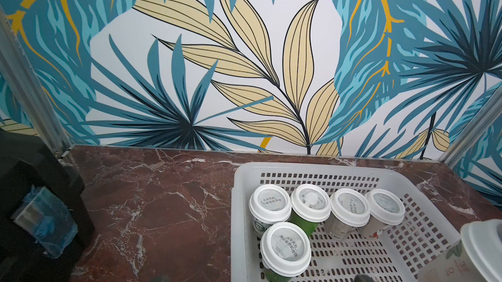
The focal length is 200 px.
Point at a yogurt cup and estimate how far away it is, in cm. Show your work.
Position in the image: (349, 203)
Endpoints: (344, 236), (353, 190)
Span in pixels = √((353 − 344)² + (236 − 190)²) = 47 px
Physical span ≈ 8.3 cm
Depth = focal length × physical span ÷ span in pixels = 200 × 8.3 ÷ 47 = 35.3 cm
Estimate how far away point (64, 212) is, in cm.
24.8
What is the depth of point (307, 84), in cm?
51.0
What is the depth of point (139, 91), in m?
0.46
